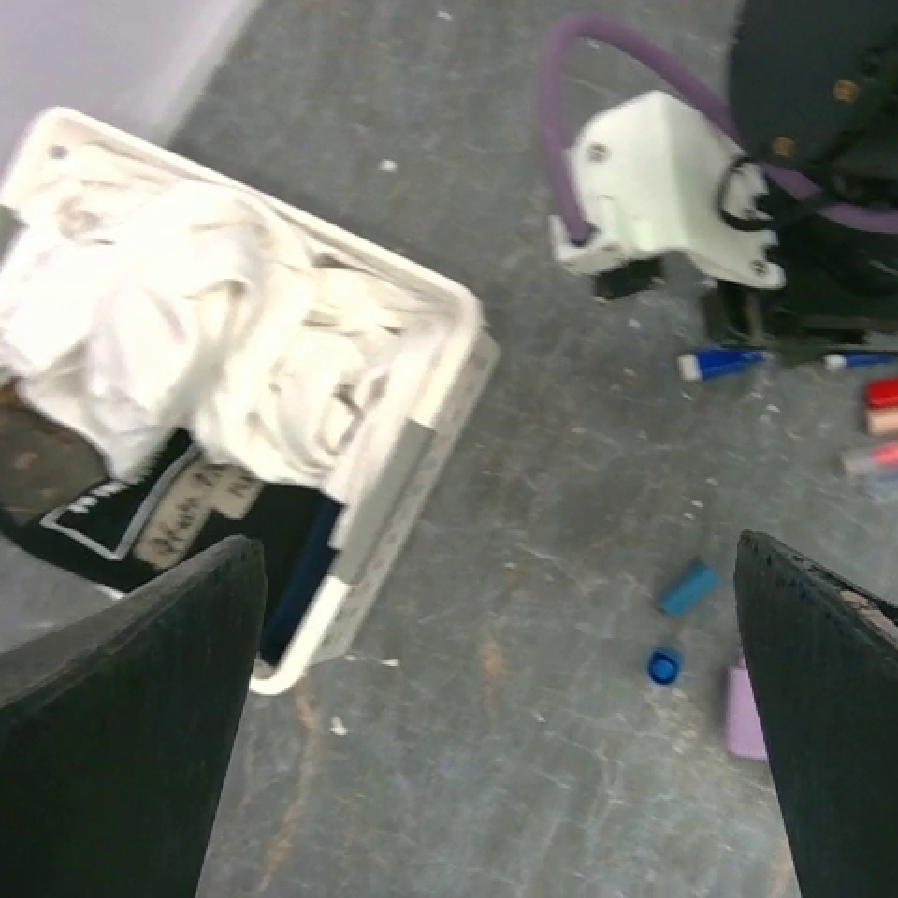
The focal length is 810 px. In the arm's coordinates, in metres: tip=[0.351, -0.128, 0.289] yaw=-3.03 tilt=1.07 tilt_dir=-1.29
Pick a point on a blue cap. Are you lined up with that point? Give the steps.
Blue cap: pixel (661, 659)
Spot straight below the gripper: (661, 572)
Gap right in the image ≈ 0.002 m
Gap up in the image ≈ -0.040 m
Image right, in the arm's axes = (cos(yaw), sin(yaw)) = (cos(-3.03), sin(-3.03)) = (-0.994, -0.111)
Image up, in the arm's axes = (-sin(yaw), cos(yaw)) = (0.111, -0.994)
Move = gap right × image right + gap up × image up = 0.002 × (-0.994, -0.111) + (-0.040) × (0.111, -0.994) = (-0.006, 0.040) m
Goal = tip + move = (0.351, -0.128) + (-0.006, 0.040) = (0.345, -0.088) m
Length of the move = √((-0.006)² + 0.040²) = 0.040 m
Lined up (within 0.02 m)? 0.040 ≥ 0.02, so no
